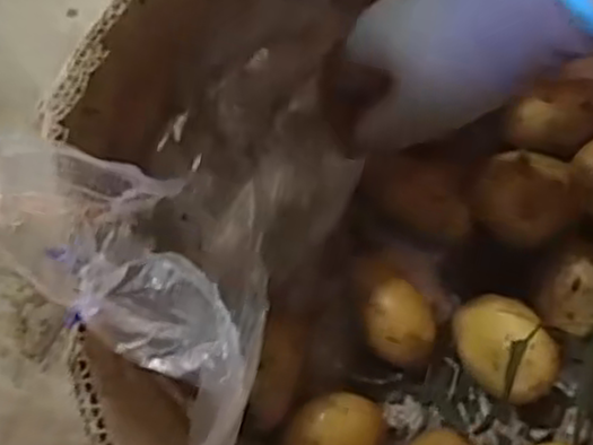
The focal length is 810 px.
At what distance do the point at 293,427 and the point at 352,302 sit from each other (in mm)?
85

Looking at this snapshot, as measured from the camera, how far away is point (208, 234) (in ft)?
1.332

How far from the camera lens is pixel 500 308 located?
1.569 ft

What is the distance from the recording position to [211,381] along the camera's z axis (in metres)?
0.259

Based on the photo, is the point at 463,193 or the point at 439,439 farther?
the point at 463,193

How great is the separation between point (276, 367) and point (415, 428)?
0.326 feet

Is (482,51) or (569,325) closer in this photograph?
(482,51)

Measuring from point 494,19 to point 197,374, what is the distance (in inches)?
7.27

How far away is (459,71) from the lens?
34.1cm

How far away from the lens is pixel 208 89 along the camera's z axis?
0.407 meters

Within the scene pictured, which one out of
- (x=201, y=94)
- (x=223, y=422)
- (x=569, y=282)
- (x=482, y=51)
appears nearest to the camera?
(x=223, y=422)

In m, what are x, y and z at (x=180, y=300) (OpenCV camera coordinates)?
(-0.038, 0.026, 0.268)

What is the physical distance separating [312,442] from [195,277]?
0.655 ft

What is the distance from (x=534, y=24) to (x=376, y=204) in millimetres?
225

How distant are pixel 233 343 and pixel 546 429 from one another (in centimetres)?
30.3

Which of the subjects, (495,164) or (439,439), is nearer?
(439,439)

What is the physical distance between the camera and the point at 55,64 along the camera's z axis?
24.19 inches

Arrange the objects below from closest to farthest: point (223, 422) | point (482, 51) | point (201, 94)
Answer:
point (223, 422) → point (482, 51) → point (201, 94)

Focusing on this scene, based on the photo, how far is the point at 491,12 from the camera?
0.329 m

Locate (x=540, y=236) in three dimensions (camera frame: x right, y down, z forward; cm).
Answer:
(15.0, 0.9, 49.6)

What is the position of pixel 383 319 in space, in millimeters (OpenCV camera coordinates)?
(51, 56, 475)

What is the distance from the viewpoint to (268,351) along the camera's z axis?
45.0cm

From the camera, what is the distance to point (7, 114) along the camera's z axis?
1.934 ft
